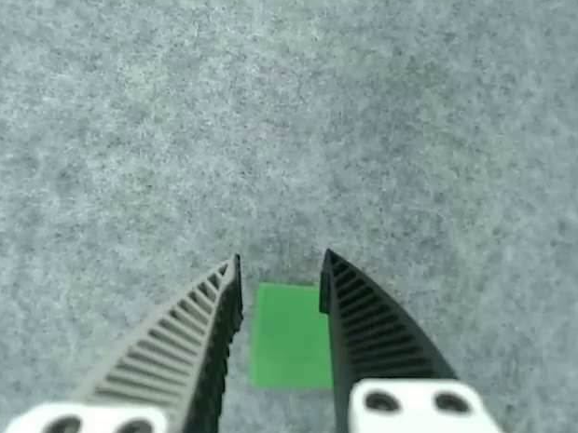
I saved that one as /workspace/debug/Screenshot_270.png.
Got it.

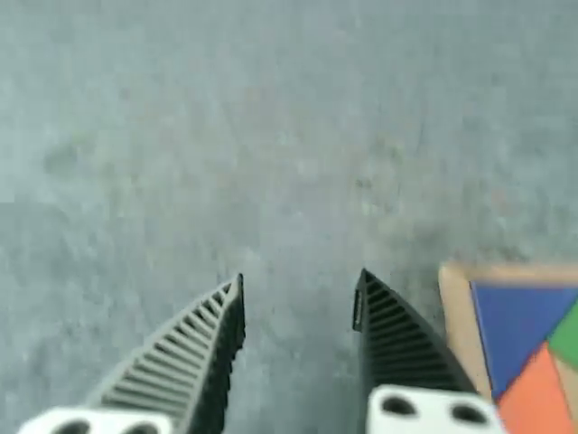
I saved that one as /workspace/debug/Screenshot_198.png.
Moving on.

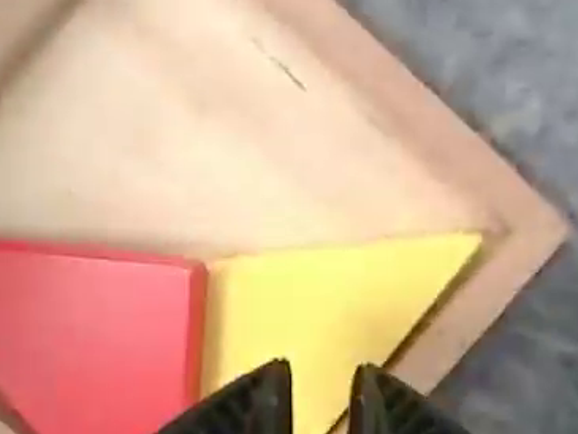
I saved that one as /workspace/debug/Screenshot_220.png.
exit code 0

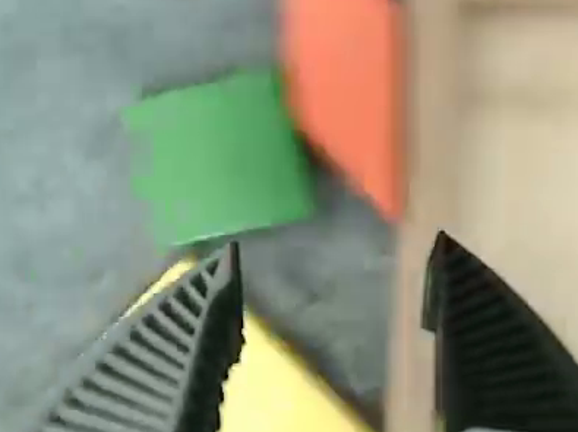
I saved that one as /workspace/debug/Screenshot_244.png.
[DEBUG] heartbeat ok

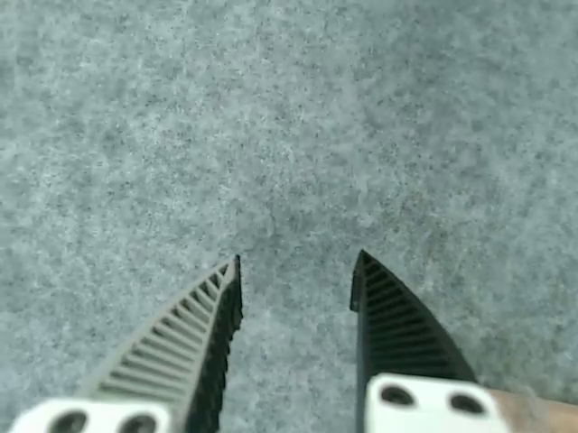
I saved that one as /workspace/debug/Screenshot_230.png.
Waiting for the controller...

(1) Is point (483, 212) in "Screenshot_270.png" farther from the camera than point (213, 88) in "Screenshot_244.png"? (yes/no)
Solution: yes
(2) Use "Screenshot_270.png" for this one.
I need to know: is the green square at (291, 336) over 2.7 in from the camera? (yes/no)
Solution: yes
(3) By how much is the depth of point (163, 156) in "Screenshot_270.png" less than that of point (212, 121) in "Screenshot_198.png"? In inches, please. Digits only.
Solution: 2.9
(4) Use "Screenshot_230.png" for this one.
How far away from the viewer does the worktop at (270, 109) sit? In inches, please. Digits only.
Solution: 6.3
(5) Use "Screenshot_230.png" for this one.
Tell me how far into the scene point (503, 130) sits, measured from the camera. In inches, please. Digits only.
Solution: 6.5
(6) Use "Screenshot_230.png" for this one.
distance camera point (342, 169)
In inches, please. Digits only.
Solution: 6.3
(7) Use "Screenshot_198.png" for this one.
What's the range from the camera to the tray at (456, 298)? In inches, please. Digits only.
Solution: 6.5
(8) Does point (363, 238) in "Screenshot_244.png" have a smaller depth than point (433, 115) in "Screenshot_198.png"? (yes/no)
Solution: yes
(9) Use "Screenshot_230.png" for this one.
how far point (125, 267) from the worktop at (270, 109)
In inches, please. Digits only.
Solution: 3.2
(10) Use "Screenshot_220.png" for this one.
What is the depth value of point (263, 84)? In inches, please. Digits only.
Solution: 6.2
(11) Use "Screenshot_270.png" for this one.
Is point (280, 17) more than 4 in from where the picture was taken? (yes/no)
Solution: yes
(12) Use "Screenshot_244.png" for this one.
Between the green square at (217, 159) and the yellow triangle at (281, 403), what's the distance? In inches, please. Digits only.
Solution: 2.4
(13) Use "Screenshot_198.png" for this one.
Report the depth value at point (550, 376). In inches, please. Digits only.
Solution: 5.8
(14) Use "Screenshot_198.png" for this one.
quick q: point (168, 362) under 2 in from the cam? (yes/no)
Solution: no
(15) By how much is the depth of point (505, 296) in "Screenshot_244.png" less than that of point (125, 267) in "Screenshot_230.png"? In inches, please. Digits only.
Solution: 1.9
